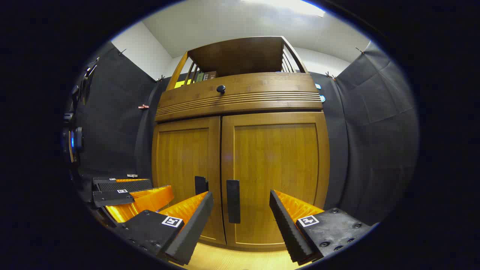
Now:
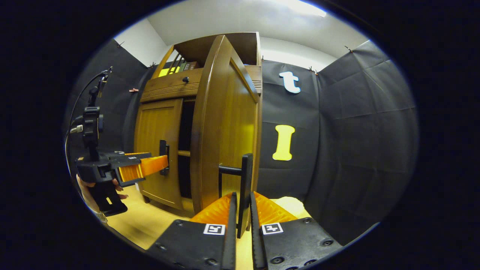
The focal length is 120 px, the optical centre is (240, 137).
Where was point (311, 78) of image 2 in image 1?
[331, 85]
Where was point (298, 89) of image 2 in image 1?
[323, 97]
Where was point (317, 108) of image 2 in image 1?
[342, 116]
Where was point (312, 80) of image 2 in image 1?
[332, 86]
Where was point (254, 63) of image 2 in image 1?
[278, 71]
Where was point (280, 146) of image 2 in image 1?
hidden
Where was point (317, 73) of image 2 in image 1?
[334, 78]
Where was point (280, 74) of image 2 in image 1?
hidden
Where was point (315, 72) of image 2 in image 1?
[332, 78]
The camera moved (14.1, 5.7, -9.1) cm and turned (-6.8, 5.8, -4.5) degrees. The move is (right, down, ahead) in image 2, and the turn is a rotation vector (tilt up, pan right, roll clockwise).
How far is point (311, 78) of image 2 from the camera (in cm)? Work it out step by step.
Match in image 1: (331, 85)
Lens distortion: too large to triangulate
Depth by eye ~ 97.9 cm
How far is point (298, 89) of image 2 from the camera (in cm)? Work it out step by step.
Match in image 1: (323, 97)
Lens distortion: too large to triangulate
Depth by eye ~ 95.4 cm
